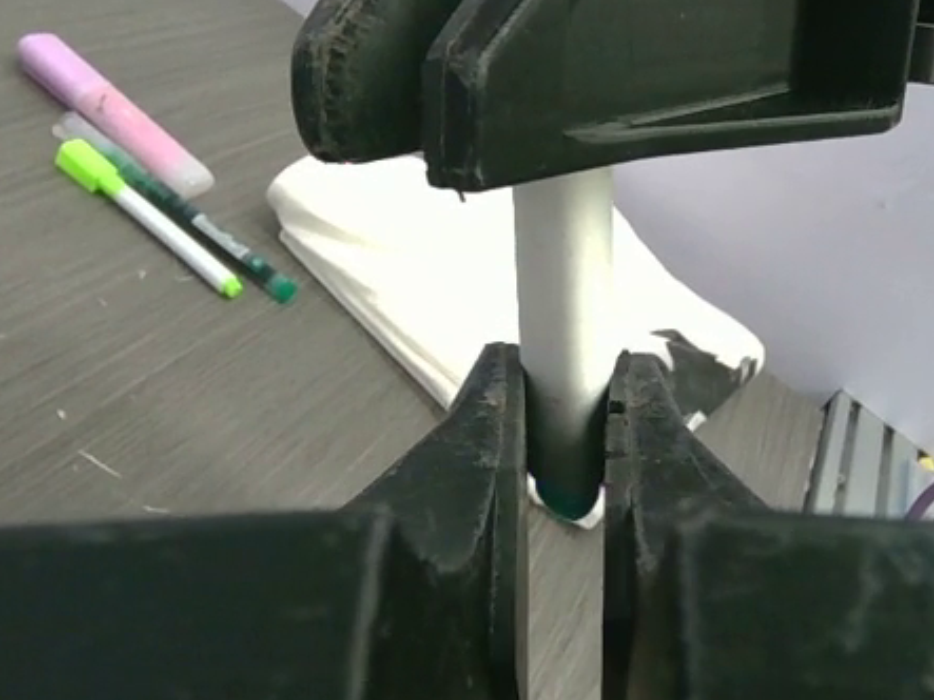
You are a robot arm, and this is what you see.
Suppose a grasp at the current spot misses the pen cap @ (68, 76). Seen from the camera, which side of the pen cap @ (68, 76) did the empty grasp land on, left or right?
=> right
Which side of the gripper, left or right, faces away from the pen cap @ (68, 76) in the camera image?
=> right
